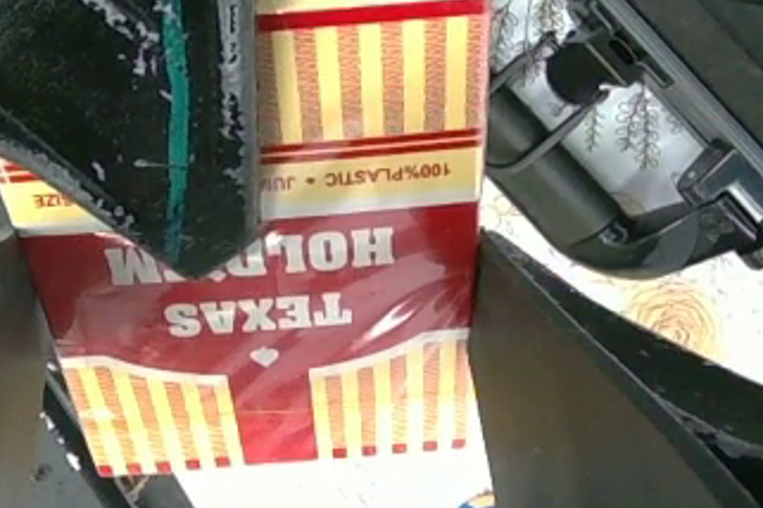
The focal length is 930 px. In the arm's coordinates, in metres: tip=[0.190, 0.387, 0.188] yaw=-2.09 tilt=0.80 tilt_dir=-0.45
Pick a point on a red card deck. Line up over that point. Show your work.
Red card deck: pixel (371, 340)
Going straight down, the gripper lands at: (258, 253)
Gap right in the image ≈ 0.019 m
Gap up in the image ≈ -0.012 m
Image right, in the arm's axes = (cos(yaw), sin(yaw)) = (cos(-2.09), sin(-2.09)) = (-0.496, -0.868)
Image up, in the arm's axes = (-sin(yaw), cos(yaw)) = (0.868, -0.496)
Move = gap right · image right + gap up · image up = 0.019 · (-0.496, -0.868) + (-0.012) · (0.868, -0.496) = (-0.020, -0.011) m
Goal = tip + move = (0.190, 0.387) + (-0.020, -0.011) = (0.170, 0.376) m
Length of the move = √((-0.020)² + (-0.011)²) = 0.023 m
Already lined up (within 0.02 m)? 0.023 ≥ 0.02, so no
